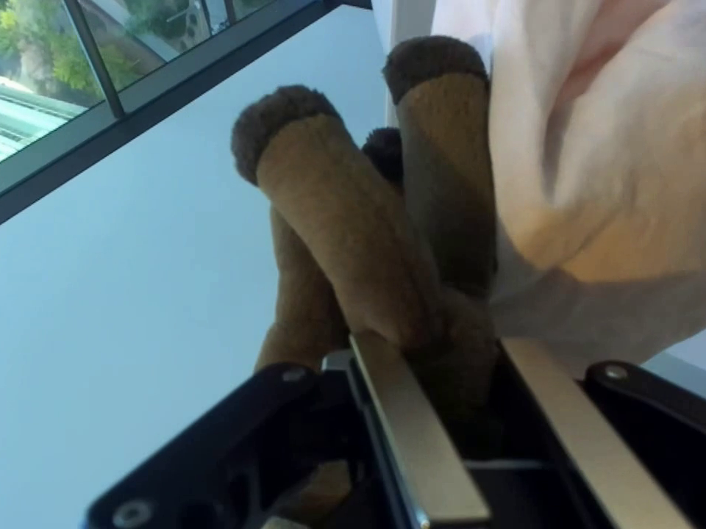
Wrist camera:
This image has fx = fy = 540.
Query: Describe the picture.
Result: A gripper holds a brown plush toy with dark-tipped limbs, with a pale wall, a window and light peach-coloured fabric behind it.
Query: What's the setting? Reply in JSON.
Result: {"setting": "indoors, beside a pale wall and a window"}
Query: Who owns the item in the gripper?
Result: The photo doesn't show who owns it, so I can't tell.
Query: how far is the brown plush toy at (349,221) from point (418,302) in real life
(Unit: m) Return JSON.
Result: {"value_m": 0.025}
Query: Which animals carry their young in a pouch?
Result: Marsupials, such as kangaroos and koalas, carry their young in a pouch.
